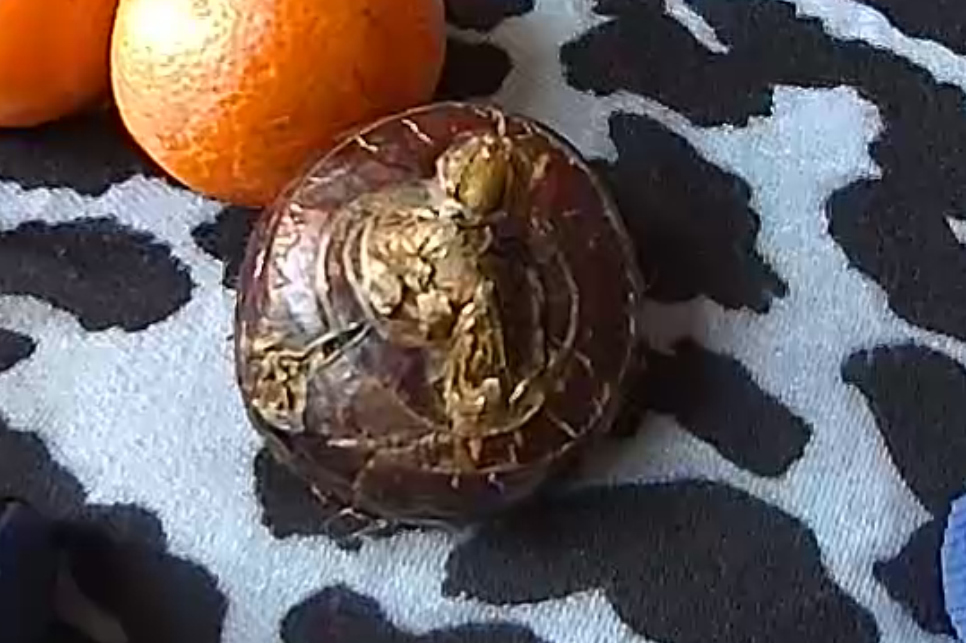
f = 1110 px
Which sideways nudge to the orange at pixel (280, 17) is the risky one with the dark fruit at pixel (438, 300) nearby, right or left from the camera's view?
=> Right
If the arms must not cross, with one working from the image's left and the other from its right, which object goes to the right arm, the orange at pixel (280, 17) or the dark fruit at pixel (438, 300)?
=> The dark fruit
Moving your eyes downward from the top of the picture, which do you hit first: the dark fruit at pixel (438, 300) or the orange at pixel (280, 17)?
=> The orange
